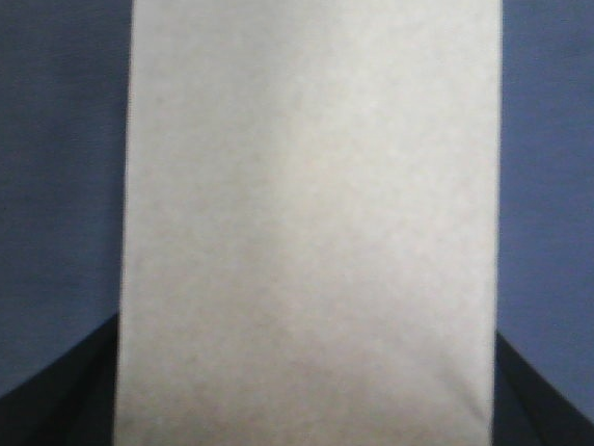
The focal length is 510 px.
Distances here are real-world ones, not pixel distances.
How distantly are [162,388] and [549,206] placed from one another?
23.2cm

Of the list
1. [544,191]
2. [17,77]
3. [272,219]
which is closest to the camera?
[272,219]

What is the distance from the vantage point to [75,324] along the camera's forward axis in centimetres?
23.6

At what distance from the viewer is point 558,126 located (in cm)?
26.8

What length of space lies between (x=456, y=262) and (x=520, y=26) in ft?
0.760

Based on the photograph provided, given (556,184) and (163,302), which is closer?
(163,302)

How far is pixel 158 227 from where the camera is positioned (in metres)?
0.084

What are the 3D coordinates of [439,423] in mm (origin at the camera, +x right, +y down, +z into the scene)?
(23, 32, 84)

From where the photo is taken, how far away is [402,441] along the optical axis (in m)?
0.084

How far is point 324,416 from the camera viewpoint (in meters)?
0.083

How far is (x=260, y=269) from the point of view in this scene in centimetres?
8.3

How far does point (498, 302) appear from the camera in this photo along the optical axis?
0.270 metres

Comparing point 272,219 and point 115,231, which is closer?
point 272,219

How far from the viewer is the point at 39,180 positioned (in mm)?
230

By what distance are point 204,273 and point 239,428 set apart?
0.082ft

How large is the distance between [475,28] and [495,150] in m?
0.021

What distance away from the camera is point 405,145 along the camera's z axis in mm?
83

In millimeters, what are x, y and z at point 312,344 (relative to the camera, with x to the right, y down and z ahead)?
(2, 19, 83)

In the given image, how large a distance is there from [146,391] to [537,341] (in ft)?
0.791

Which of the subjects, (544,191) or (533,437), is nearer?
(533,437)

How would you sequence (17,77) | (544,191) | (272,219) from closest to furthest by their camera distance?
(272,219) < (17,77) < (544,191)

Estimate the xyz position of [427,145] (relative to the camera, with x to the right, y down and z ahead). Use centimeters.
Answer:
(2.1, -1.3, 8.4)
